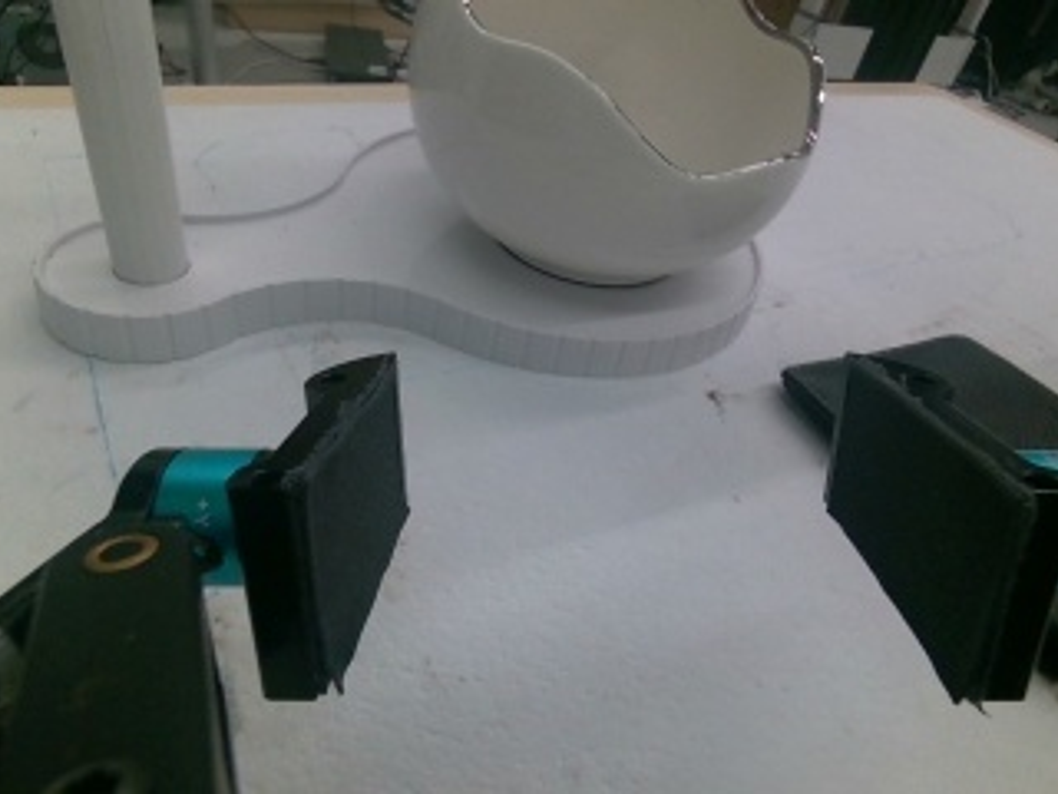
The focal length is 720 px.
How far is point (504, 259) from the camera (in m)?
0.251
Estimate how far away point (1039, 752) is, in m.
0.163
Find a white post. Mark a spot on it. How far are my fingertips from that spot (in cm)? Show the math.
Where the fingertips would meet: at (616, 444), depth ≈ 11.4 cm
White post: at (90, 38), depth ≈ 16.5 cm
Ahead = object depth − fingertip depth = 16.5 − 11.4 = 5.1 cm
Right of the fingertips ≈ -11.7 cm
Down from the fingertips ≈ -9.1 cm
Distance = √(ahead² + right² + down²) = √(5.1² + (-11.7)² + (-9.1)²) = 15.7 cm
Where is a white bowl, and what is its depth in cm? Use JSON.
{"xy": [616, 114], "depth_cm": 18.3}
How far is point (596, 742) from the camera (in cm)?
14.6
